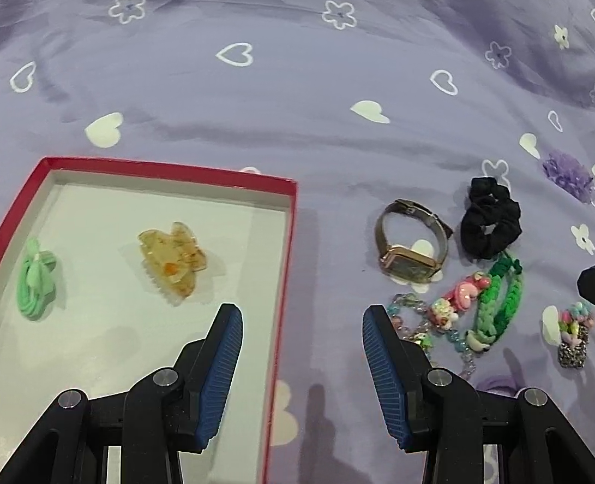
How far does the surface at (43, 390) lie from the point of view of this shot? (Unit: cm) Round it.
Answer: 15 centimeters
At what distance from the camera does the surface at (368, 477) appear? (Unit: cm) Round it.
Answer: 15 centimeters
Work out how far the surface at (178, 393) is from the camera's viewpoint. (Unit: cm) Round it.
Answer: 7 centimeters
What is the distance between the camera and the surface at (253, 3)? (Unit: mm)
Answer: 308 millimeters
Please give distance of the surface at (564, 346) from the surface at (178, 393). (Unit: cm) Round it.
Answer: 30 centimeters
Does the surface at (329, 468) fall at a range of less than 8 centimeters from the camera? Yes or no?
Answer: no
